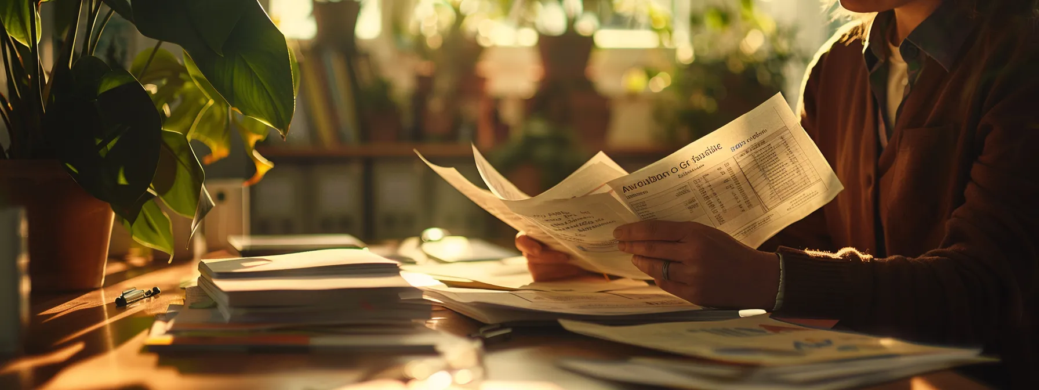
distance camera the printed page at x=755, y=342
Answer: 0.723 meters
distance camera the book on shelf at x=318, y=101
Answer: 2.375 meters
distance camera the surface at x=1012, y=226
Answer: 0.932 meters
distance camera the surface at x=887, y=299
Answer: 0.906 meters
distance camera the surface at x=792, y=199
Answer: 0.907 meters
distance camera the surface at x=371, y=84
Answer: 2.463 meters
